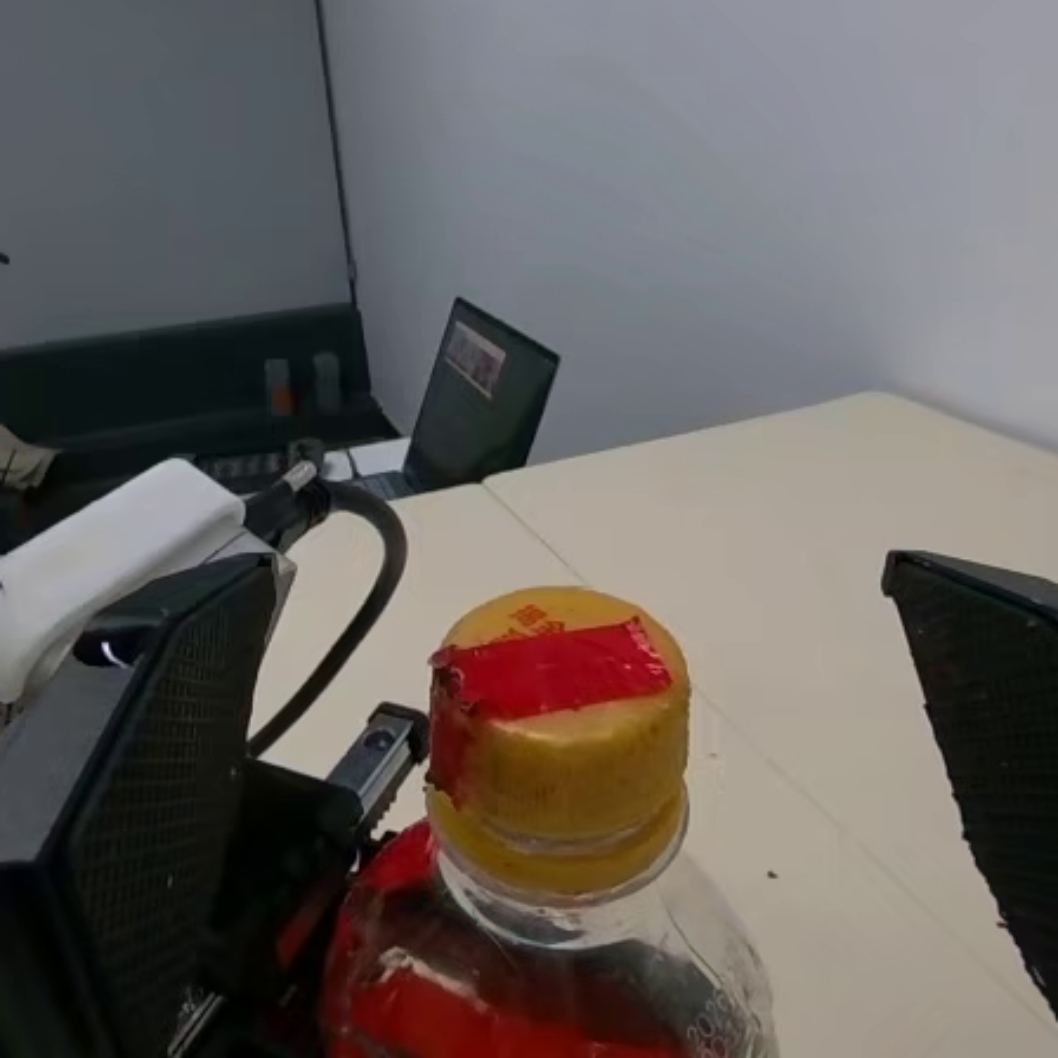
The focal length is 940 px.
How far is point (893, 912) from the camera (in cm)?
33.1
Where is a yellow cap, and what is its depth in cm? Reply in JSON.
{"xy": [575, 799], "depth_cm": 9.4}
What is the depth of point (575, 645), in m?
0.103
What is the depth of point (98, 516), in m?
0.138
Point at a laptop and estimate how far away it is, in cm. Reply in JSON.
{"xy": [490, 374], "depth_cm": 94.8}
